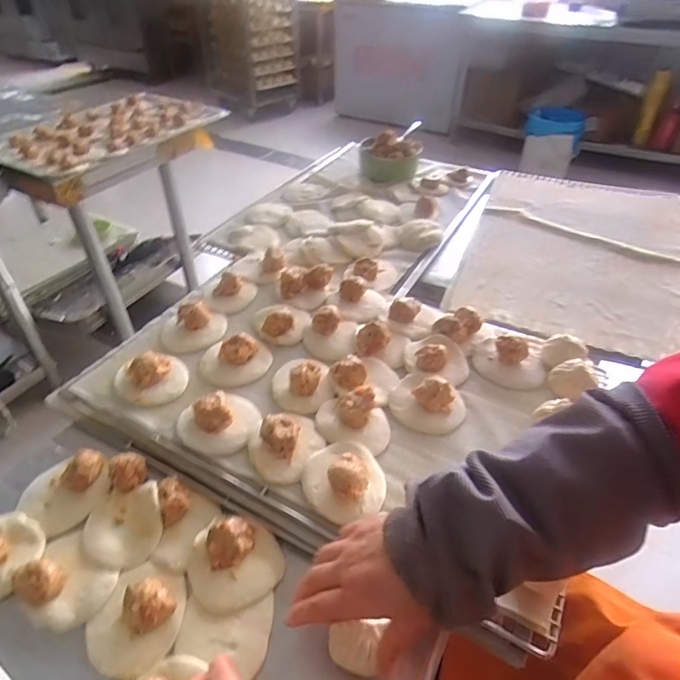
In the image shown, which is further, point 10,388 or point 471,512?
point 10,388

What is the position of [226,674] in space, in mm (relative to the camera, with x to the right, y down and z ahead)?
(-75, 221, 320)

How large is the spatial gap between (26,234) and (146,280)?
2.127ft

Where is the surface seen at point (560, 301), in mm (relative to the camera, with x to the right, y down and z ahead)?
(363, -63, 795)

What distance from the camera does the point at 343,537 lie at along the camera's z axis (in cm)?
40.9

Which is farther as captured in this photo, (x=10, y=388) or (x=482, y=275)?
(x=10, y=388)

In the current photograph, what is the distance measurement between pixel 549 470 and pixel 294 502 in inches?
10.67

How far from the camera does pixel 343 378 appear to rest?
2.003 feet

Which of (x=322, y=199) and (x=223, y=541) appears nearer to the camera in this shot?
(x=223, y=541)

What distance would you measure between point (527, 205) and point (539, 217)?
0.046 metres

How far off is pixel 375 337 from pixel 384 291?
16.8 centimetres

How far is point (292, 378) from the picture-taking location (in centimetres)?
60.3

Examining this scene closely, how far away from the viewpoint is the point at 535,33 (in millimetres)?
2371

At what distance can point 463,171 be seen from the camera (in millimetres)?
1161

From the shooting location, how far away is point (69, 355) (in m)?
1.698

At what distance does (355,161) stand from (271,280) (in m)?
0.569

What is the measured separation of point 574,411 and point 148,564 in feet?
1.365

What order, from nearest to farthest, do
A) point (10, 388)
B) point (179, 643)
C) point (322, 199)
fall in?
1. point (179, 643)
2. point (322, 199)
3. point (10, 388)

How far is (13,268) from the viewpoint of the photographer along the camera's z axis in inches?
81.87

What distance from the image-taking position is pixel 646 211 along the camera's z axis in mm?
1035

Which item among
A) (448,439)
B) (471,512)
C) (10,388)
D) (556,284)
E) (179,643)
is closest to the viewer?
(471,512)

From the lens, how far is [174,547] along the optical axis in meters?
0.482

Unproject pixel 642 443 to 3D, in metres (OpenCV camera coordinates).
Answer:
(0.195, 0.067, 0.312)
